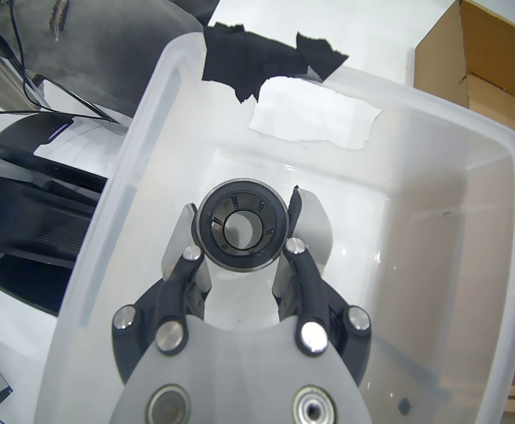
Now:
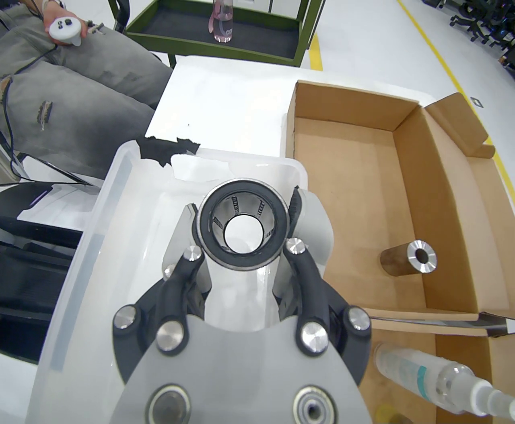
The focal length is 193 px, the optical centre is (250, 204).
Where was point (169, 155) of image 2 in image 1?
[264, 77]
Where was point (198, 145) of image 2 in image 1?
[343, 58]
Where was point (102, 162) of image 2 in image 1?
[131, 92]
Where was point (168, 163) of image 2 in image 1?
[254, 95]
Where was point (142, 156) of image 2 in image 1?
[206, 75]
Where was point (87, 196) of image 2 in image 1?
[111, 135]
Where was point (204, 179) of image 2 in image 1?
[303, 136]
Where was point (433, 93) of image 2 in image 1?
out of view
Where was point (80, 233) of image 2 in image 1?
[104, 179]
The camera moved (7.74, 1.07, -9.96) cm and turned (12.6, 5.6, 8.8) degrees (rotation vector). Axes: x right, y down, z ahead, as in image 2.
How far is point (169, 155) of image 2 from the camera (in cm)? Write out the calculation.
Same point in image 1: (264, 77)
Lens distortion: small
Without the rotation = (264, 77) rotated by (-12.6, -5.6, -8.8) degrees = (230, 131)
Shift in x = 230 - 169 = 61 px
Pixels from centre = 230 - 250 = -20 px
Depth = (focal length · move right - pixels from centre · move ahead) / shift = (193 · 7.74 - (-20) · (-9.96)) / 61 = (1493.82 - 199.2) / 61 = 1294.62 / 61 = 21.2 cm
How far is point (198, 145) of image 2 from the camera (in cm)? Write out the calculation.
Same point in image 1: (343, 58)
Lens distortion: too large to triangulate
Depth ≈ 19.5 cm
